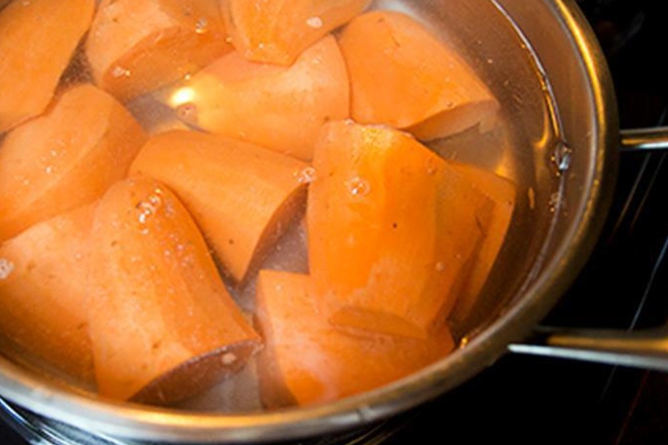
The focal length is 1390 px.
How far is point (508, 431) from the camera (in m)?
0.493
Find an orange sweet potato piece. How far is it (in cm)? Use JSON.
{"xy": [159, 300], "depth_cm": 46.1}
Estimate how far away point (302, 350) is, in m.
0.462
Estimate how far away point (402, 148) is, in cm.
48.4
